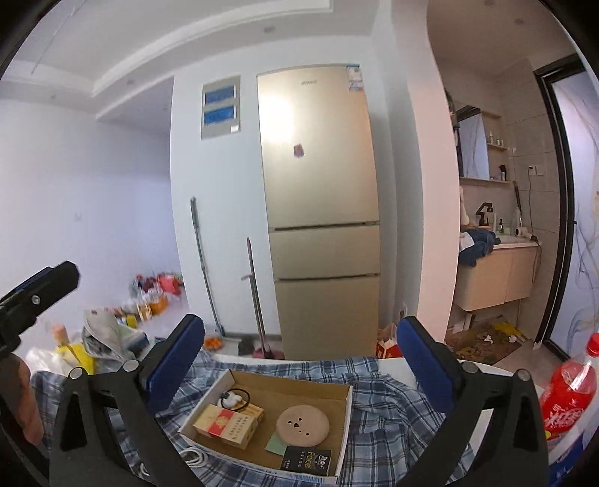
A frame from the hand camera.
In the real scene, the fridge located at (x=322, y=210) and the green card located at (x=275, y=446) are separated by 92.8 centimeters, point to point.
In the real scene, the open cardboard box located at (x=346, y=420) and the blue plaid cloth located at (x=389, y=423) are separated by 8.3 centimeters, point to point.
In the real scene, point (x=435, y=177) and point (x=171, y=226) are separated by 358.3 centimeters, point to point.
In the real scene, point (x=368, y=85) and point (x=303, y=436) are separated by 191.1 centimeters, point to point.
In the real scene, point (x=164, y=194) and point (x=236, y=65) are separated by 246.4 centimeters, point to point.
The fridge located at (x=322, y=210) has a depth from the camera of 103.7 centimeters.
